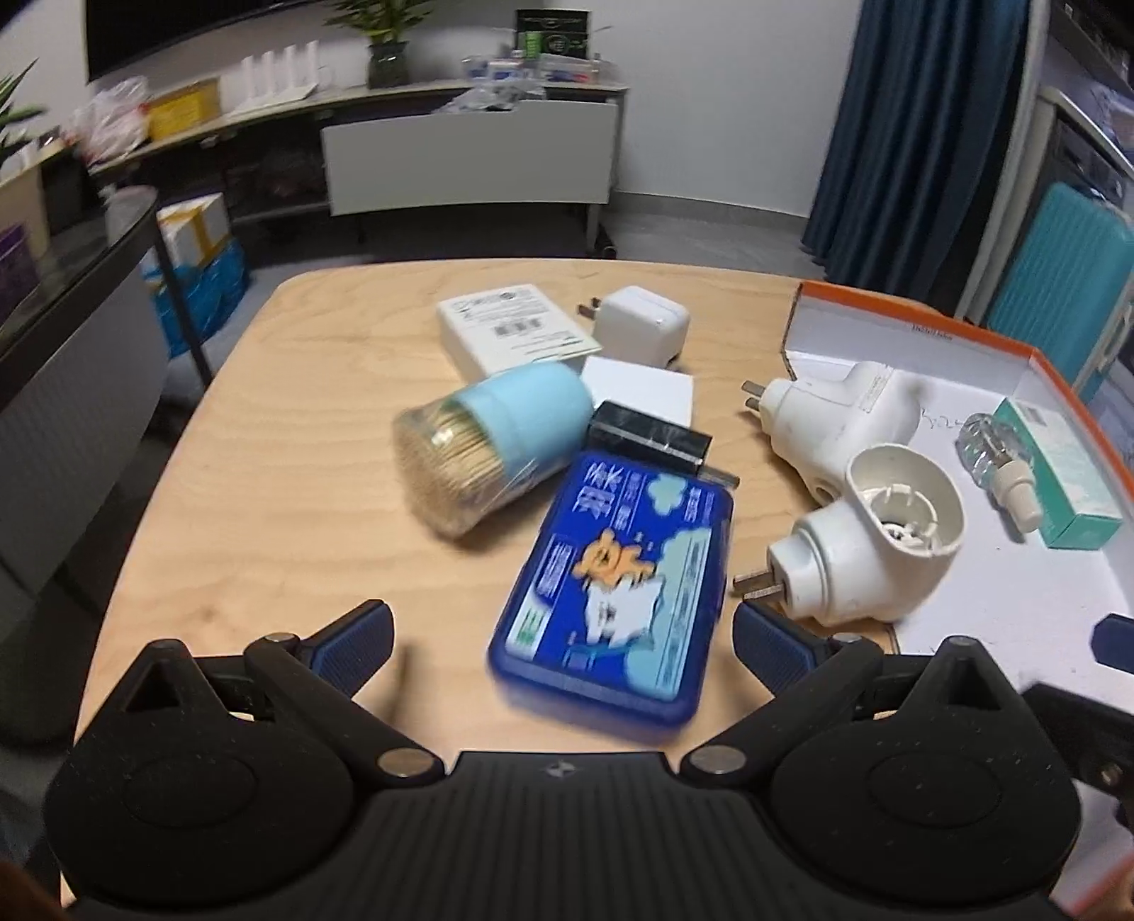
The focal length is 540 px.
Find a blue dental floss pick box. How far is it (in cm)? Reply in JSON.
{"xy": [612, 612], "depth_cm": 14.2}
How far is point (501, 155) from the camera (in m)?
0.925
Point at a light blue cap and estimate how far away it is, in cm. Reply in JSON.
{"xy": [533, 411], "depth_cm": 19.5}
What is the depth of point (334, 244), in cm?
124.1
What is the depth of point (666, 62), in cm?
112.0
